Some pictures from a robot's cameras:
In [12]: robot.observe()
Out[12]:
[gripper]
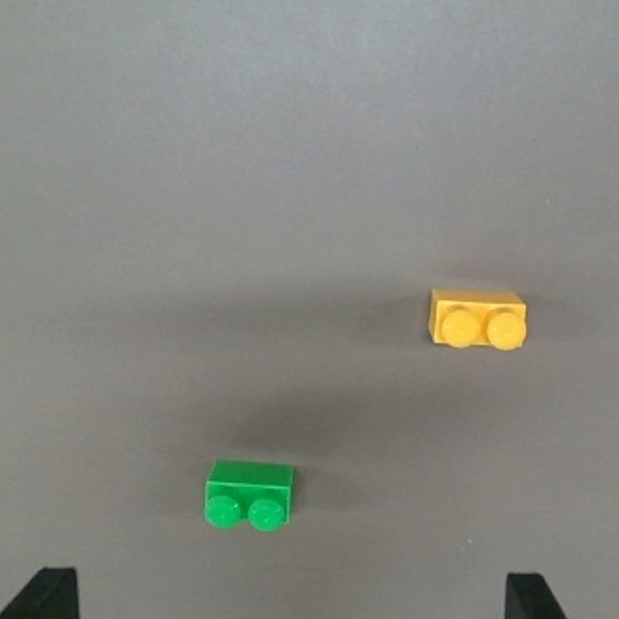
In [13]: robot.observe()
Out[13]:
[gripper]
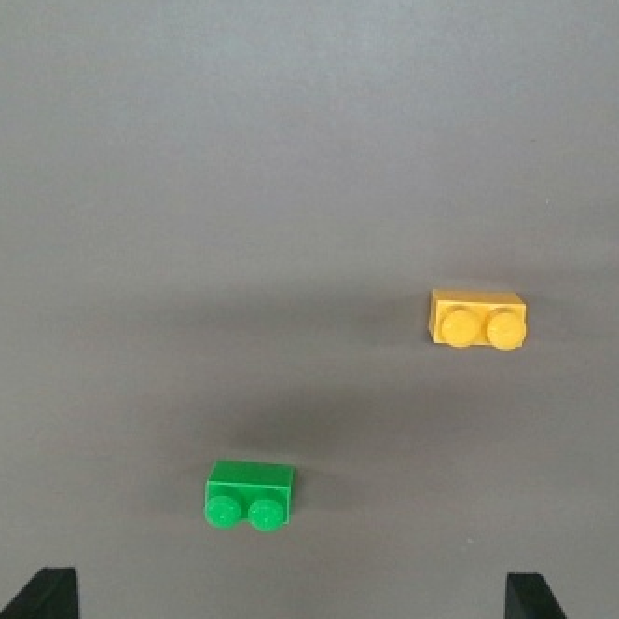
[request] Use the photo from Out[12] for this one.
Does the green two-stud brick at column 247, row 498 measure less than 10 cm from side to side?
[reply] yes
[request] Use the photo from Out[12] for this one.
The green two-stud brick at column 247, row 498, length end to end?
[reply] Roughly 6.5 cm.
